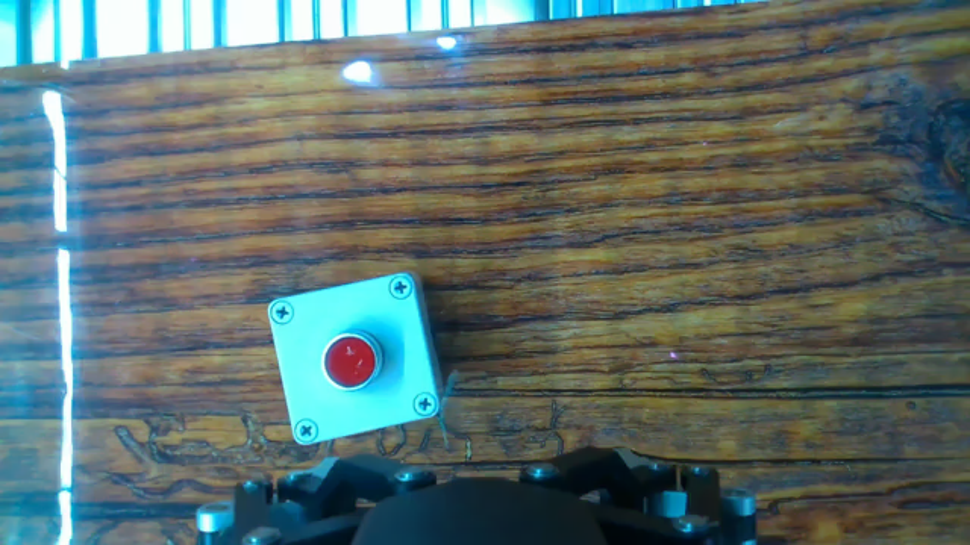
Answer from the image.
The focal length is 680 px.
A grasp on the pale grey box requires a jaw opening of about 7.3 cm.
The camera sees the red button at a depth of 31.5 cm.
